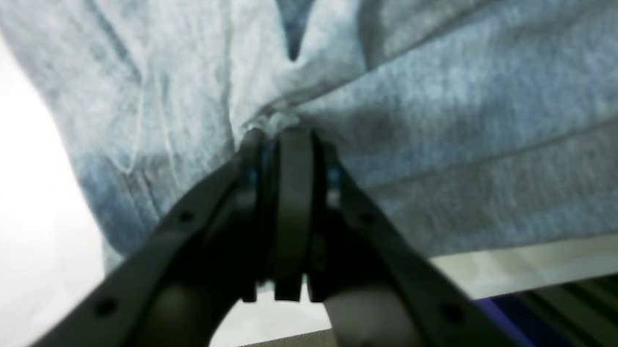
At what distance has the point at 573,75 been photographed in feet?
0.483

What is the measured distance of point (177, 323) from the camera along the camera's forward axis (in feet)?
0.242

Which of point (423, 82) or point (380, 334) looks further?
point (423, 82)

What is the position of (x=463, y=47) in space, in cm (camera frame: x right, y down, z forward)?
(5.3, -4.4, 14.2)

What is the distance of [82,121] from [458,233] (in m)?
0.141

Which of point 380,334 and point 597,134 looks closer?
point 380,334

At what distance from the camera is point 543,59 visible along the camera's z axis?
14.6cm

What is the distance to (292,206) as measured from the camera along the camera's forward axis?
9.4cm

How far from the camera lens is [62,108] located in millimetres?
139

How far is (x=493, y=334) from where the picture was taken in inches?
2.43

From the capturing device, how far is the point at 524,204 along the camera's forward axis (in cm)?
14.7

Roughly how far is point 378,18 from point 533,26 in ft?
0.179

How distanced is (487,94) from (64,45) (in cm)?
14.7

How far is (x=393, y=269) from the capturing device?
0.240ft

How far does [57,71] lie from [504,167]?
16.0 centimetres

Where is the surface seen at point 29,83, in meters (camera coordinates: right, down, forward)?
(-0.100, -0.032, 0.138)

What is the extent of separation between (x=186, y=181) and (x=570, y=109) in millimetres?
138

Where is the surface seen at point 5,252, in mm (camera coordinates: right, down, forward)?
(-128, 33, 161)

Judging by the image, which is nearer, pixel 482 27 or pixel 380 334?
pixel 380 334

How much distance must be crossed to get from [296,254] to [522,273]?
0.111 m

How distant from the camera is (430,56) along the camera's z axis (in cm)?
14.0
